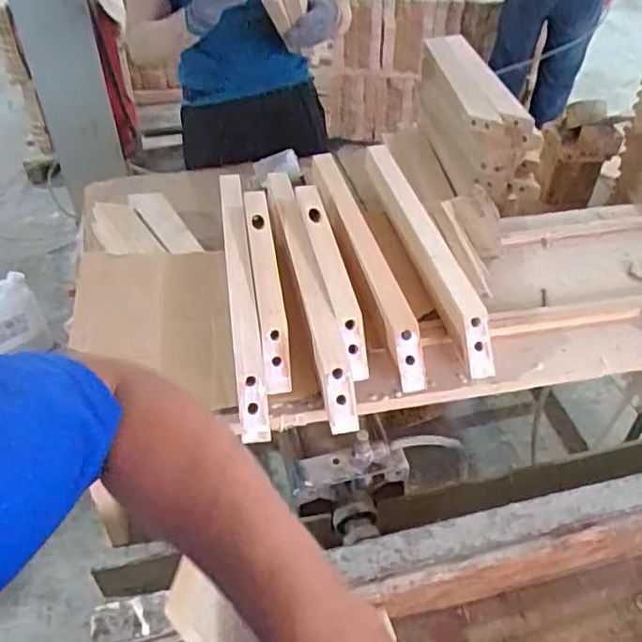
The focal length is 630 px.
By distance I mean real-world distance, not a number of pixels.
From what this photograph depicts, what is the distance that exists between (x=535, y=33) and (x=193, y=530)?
2267 millimetres

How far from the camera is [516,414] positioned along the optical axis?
6.726 feet

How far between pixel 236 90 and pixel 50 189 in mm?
1510

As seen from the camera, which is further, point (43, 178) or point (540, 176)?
point (43, 178)

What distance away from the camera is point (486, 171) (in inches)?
49.23

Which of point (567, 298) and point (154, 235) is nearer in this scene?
point (567, 298)

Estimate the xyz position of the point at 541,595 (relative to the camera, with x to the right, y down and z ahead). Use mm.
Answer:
(255, 318, 726)

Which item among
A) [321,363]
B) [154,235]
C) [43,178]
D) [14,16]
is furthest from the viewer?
[43,178]

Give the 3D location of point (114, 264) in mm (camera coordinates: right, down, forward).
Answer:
(-273, -75, 831)

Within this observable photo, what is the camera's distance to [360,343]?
0.692 meters

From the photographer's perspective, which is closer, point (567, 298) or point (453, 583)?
point (453, 583)

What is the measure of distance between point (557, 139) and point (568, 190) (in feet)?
0.423

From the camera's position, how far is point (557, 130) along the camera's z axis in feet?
4.480

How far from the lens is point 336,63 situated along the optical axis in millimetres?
2756

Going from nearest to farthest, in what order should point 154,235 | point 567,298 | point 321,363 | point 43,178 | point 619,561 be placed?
point 321,363
point 619,561
point 567,298
point 154,235
point 43,178

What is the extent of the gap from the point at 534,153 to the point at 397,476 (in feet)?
2.554

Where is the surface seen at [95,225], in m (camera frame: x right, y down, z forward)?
(-0.469, -0.198, 1.302)

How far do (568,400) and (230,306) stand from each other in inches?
58.31

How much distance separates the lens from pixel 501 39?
2.293 meters

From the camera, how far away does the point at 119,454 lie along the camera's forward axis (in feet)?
1.150

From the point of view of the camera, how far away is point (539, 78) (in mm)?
2358

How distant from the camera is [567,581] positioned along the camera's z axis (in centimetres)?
73.2

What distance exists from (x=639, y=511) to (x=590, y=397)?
50.20 inches
